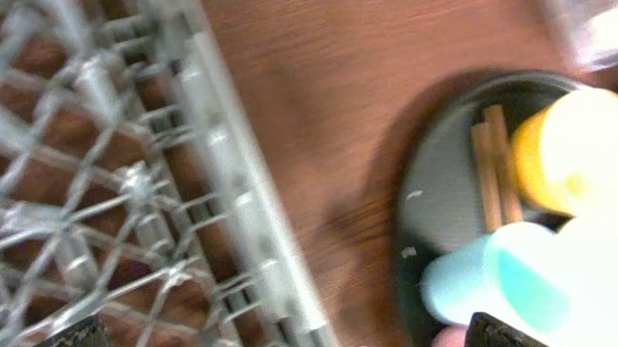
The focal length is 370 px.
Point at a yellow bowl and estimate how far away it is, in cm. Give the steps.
Position in the image: (580, 151)
Endpoints: (575, 91), (585, 212)
Size in the image = √((585 − 575)² + (212 − 91)²) = 121 px
Real size ≈ 11.6 cm
Distance = focal length × real size ÷ size in the image = 370 × 11.6 ÷ 121 = 35.5 cm
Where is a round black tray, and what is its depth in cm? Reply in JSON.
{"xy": [439, 217], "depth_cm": 33.2}
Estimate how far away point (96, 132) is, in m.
0.25
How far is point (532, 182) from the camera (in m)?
0.34
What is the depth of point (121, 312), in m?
0.25
